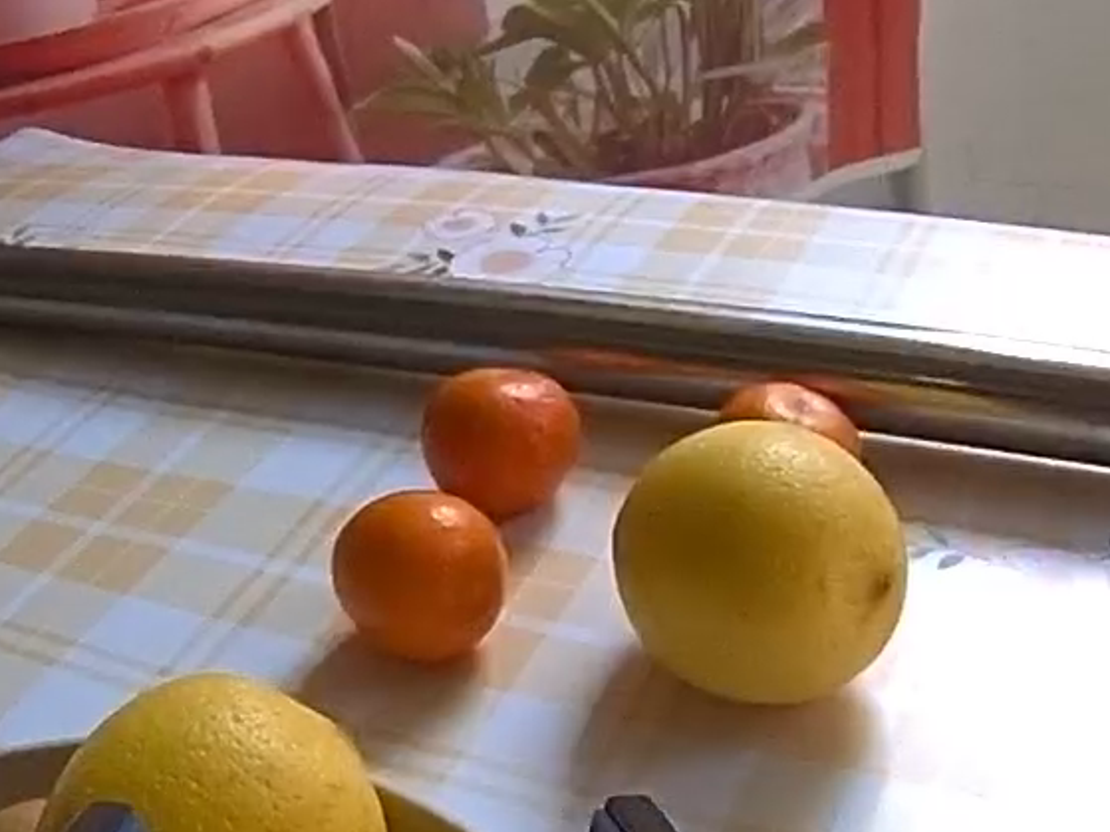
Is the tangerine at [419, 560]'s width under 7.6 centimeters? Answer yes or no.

Yes.

